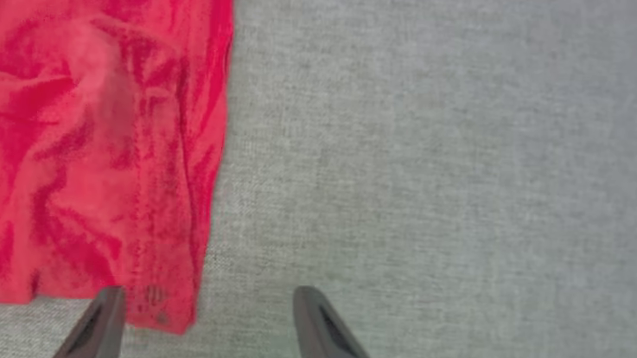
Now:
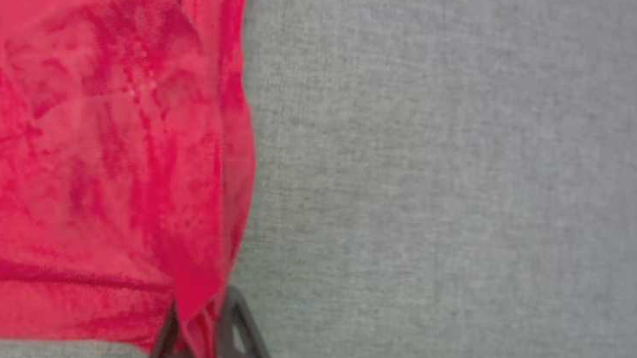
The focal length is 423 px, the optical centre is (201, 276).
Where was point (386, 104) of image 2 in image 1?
[420, 257]
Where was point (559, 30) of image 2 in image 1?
[586, 178]
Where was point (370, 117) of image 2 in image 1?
[405, 270]
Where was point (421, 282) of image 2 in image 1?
out of view
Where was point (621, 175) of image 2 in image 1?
out of view
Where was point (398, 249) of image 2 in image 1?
out of view
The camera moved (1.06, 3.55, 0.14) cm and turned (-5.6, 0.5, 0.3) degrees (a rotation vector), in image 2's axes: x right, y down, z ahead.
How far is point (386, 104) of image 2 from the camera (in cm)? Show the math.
In image 1: (420, 257)
Lens distortion: small
Corrected for the turn = (420, 257) rotated by (5.6, -0.5, -0.3) degrees = (417, 214)
Disparity in y = 214 - 104 = 110 px
Pixels from centre = 214 - 276 = -62 px
Depth = (focal length * move down - pixels from centre * move ahead) / disparity = (423 * 3.55 - (-62) * 0.14) / 110 = (1501.65 - (-8.68)) / 110 = 1510.33 / 110 = 13.7 cm
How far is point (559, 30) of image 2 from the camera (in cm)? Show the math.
In image 1: (586, 178)
Lens distortion: too large to triangulate
Estimated depth: about 13.8 cm
